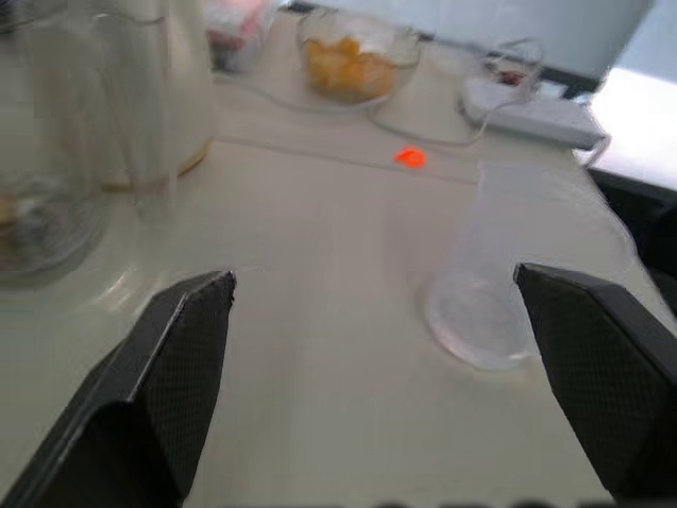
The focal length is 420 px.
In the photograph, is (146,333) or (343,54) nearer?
(146,333)

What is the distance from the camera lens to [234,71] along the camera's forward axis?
0.501 m

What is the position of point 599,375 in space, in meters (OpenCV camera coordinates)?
(0.045, 0.021, 0.070)

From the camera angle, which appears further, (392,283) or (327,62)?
(327,62)

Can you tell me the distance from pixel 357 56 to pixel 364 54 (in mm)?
13

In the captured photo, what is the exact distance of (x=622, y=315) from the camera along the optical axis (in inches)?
2.67

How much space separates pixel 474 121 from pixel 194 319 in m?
0.525

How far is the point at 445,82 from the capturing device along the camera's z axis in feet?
1.972

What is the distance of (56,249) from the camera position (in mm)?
292

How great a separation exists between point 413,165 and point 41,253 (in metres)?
0.341

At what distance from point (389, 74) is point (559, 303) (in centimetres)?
46.5

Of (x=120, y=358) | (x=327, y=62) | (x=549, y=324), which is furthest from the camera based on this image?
(x=327, y=62)

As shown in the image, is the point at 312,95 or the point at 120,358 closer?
the point at 120,358

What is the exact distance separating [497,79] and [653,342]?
2.080 ft

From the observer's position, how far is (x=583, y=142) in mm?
535

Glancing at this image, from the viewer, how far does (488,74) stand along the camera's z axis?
63.1 cm

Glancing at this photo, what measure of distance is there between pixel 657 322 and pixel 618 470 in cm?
2.5

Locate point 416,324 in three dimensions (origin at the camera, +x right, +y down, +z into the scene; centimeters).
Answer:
(6.0, 5.3, 30.9)

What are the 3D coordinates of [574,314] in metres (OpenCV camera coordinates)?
(0.045, 0.012, 0.077)

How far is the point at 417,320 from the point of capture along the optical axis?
312 millimetres

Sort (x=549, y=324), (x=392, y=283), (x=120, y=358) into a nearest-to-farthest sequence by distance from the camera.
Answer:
(x=120, y=358), (x=549, y=324), (x=392, y=283)

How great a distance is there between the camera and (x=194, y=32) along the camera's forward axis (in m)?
0.322

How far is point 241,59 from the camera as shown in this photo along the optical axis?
1.626ft
